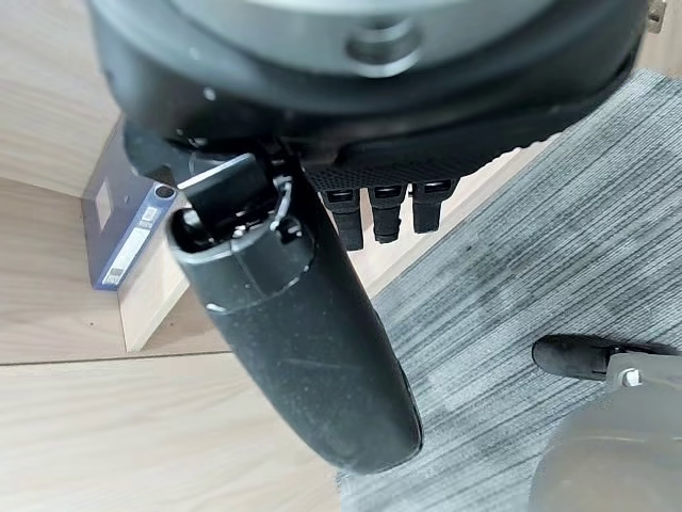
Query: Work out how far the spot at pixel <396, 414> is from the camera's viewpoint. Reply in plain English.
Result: Estimated at 6.8 cm.
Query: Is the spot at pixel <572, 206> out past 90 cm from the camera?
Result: No
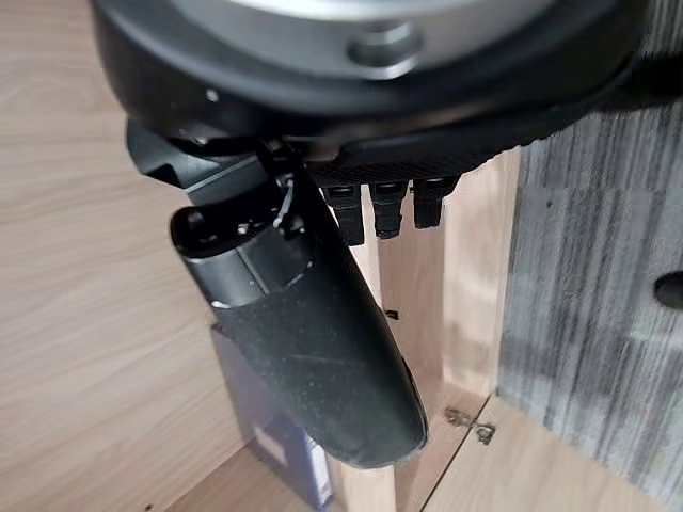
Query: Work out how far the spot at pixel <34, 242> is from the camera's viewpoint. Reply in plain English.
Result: Estimated at 35.5 cm.
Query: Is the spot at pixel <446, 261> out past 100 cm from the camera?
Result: No
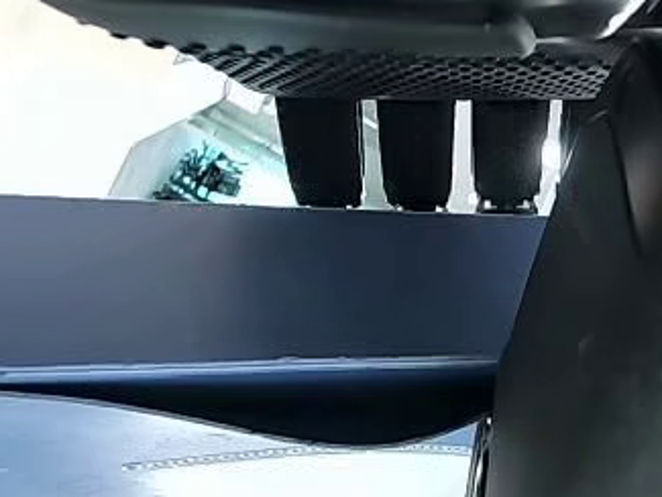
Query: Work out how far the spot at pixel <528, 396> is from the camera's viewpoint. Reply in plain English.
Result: Estimated at 7.4 cm.
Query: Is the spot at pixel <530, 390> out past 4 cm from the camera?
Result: Yes
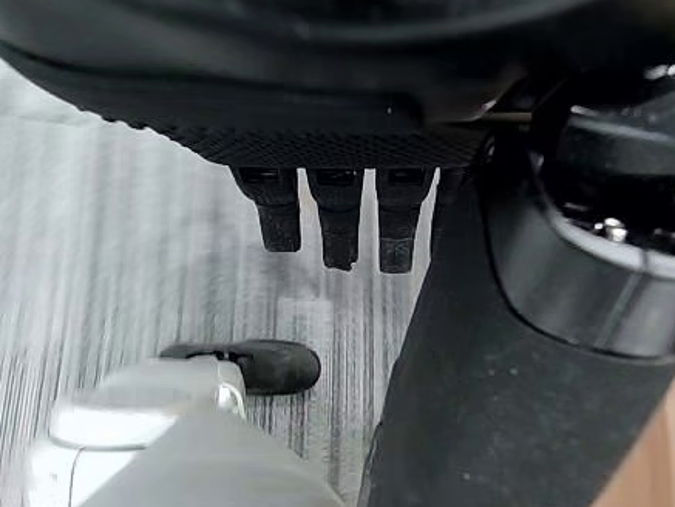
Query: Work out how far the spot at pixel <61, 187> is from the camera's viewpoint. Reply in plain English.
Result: Estimated at 57.7 cm.
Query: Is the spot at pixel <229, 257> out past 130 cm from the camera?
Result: No
